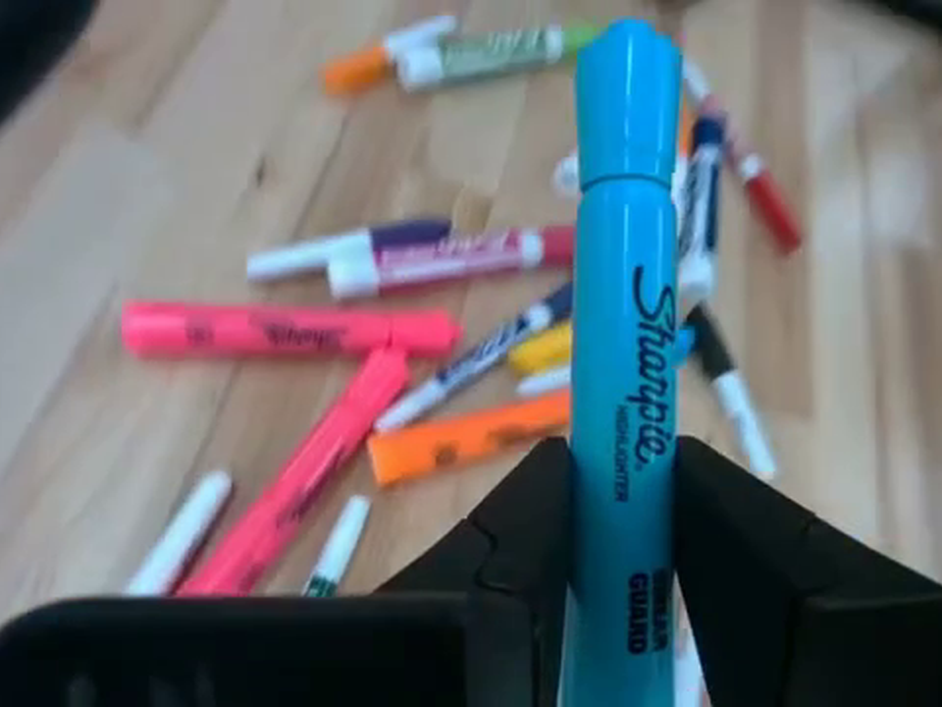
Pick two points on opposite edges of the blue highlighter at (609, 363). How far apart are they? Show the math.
Physical size ~ 1.5 cm
Edge pixels: (574, 362), (674, 365)
Apparent size = sqrt((674 - 574)**2 + (365 - 362)**2) = 100 px
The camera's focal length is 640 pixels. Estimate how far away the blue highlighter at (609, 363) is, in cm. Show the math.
Distance = focal length * physical size / apparent size = 640 * 1.5 / 100 = 9.6 cm
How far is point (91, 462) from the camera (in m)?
0.217
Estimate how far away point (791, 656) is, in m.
0.061
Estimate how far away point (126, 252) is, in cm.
25.1
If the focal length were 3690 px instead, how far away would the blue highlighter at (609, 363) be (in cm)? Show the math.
Distance = focal length * physical size / apparent size = 3690 * 1.5 / 100 = 55.4 cm
